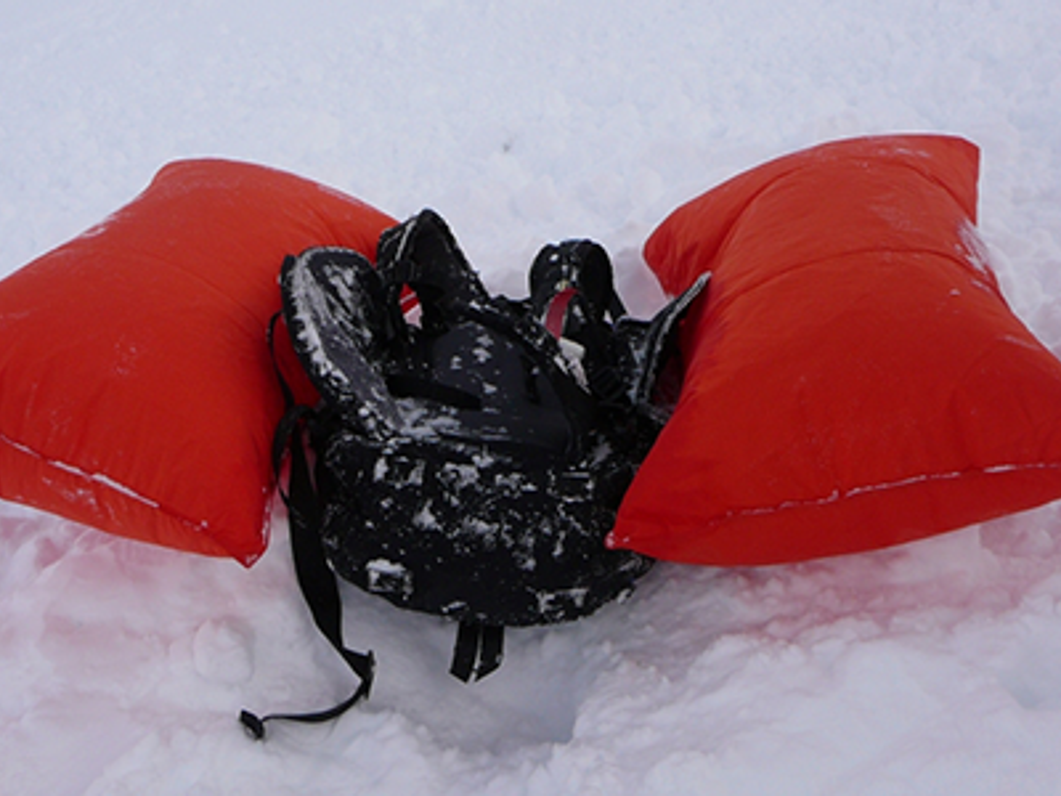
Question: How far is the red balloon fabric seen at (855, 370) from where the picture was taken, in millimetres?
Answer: 951

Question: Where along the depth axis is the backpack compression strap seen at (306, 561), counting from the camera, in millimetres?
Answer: 1070

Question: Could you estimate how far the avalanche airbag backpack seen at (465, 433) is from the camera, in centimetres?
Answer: 108.5

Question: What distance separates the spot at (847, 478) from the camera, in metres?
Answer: 0.928

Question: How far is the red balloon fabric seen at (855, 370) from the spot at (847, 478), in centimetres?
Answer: 9.3

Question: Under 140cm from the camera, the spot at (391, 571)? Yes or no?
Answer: Yes

